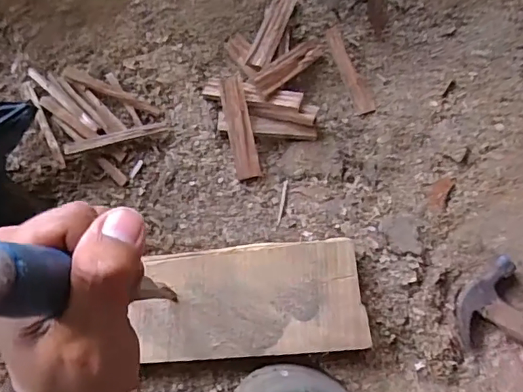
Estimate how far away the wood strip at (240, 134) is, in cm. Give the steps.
Endpoints: (228, 77), (250, 178)
Real span ≈ 11.5 cm
Span in the image = √((250 - 228)² + (178 - 77)²) = 103 px
Focal length ≈ 500 px
Distance from the camera = focal length · real span / span in the image = 500 · 11.5 / 103 = 55.8 cm
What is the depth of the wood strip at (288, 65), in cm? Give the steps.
Endpoints: (257, 89), (319, 42)
Real span ≈ 9.1 cm
Span in the image = √((319 - 257)² + (89 - 42)²) = 78 px
Distance from the camera = focal length · real span / span in the image = 500 · 9.1 / 78 = 58.3 cm
